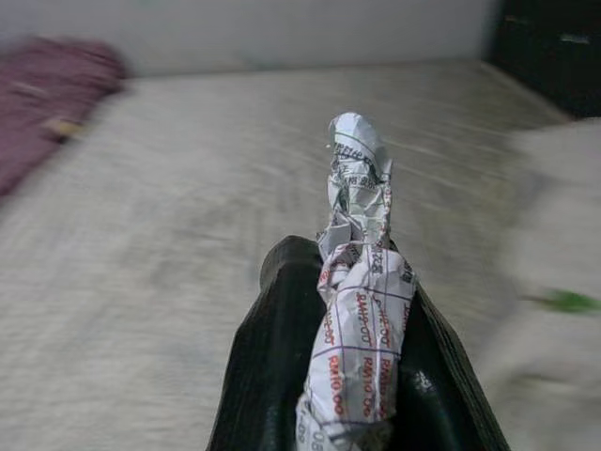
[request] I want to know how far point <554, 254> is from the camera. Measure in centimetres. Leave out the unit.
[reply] 40.9
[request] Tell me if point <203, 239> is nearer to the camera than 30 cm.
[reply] no
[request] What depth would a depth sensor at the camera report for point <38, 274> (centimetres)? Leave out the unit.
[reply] 58.7
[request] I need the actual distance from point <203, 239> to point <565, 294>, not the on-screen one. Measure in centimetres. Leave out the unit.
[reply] 49.9
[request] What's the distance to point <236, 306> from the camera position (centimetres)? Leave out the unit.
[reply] 52.2
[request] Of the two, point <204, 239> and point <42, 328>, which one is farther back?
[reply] point <204, 239>
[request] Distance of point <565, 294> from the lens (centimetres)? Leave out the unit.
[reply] 36.0
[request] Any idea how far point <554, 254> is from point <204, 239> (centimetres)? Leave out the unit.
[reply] 49.0
